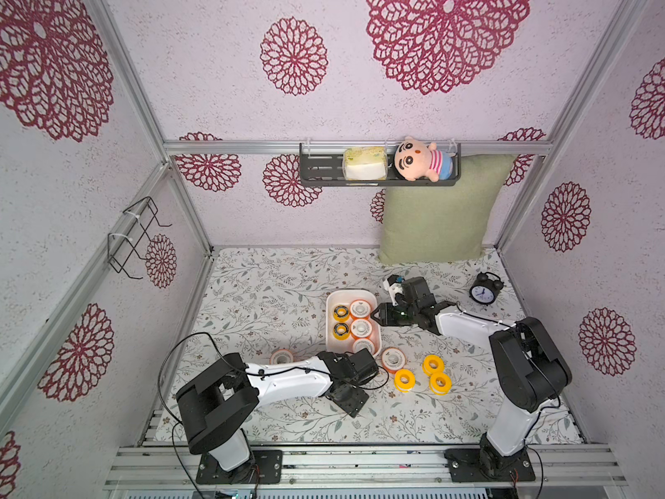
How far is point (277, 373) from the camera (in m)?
0.513
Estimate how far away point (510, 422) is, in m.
0.583
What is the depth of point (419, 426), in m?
0.820
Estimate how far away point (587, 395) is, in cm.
84.1
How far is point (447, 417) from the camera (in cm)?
83.4
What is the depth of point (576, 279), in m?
0.896
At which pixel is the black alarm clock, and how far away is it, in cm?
(486, 286), 102.0 cm
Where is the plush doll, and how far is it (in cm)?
(415, 159), 85.9 cm
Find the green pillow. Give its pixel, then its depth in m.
(421, 223), 1.032 m
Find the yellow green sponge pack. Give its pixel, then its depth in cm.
(360, 163), 91.7 cm
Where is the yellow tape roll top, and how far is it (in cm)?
(432, 364), 92.0 cm
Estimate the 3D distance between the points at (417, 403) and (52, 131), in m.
1.033
